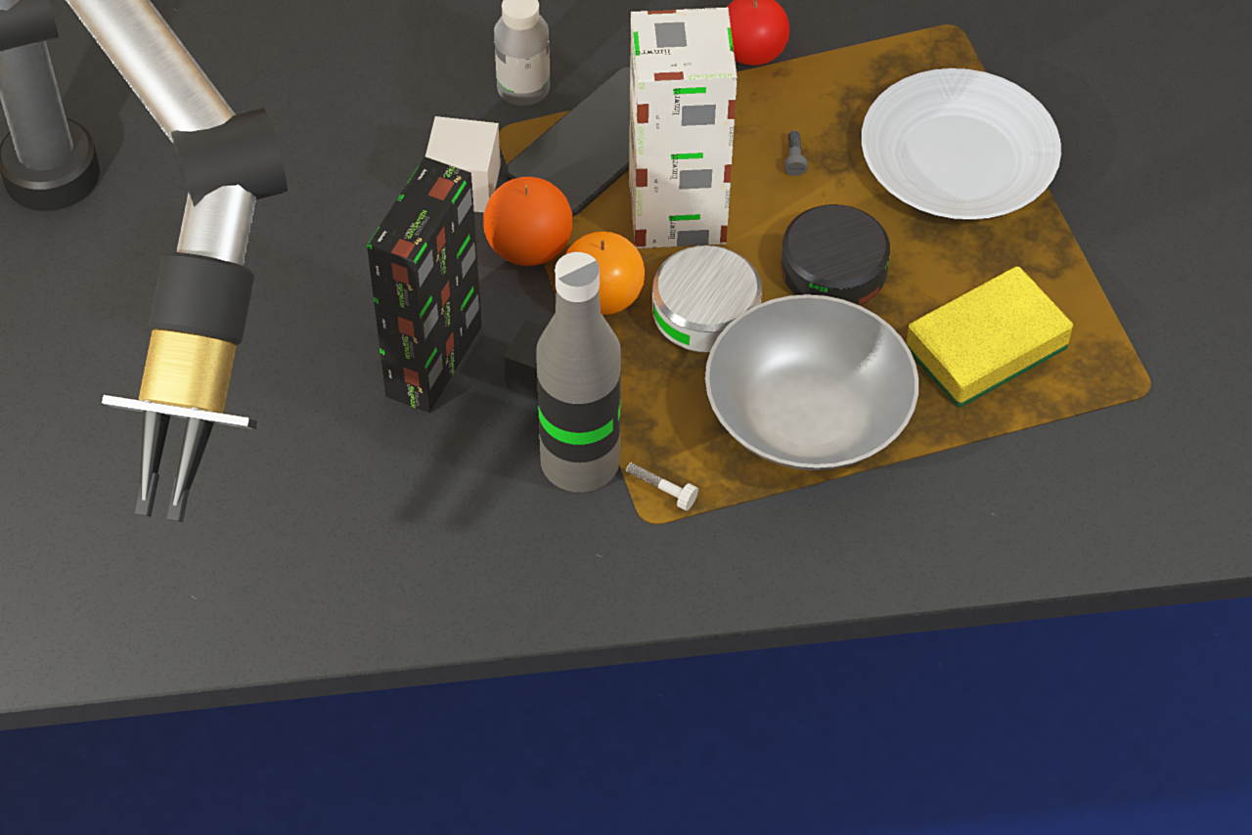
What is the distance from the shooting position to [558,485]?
1868 millimetres

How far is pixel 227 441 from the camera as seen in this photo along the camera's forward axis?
6.211 feet

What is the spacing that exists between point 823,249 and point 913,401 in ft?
0.537

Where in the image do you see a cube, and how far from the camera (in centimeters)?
[469, 153], 199.2 centimeters

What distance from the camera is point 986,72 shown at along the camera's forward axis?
208.3cm

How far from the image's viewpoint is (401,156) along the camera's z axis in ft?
6.750

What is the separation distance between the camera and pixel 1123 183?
6.713 ft

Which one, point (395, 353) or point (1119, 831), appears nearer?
point (395, 353)

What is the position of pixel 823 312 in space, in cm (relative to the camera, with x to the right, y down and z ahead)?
(15.2, -8.1, 192.4)

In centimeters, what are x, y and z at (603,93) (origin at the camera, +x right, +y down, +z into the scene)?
(-1.9, -27.2, 208.6)

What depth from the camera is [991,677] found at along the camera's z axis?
2537 mm

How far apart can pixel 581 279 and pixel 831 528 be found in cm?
30.2

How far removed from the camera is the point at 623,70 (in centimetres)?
210.1

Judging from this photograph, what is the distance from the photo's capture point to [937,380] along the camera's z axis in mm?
1922

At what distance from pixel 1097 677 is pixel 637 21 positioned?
0.990 m

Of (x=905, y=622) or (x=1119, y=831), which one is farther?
(x=1119, y=831)

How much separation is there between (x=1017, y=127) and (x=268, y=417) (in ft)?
2.180

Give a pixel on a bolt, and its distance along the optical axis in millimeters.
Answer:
(683, 494), 1845 millimeters

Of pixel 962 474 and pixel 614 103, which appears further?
pixel 614 103
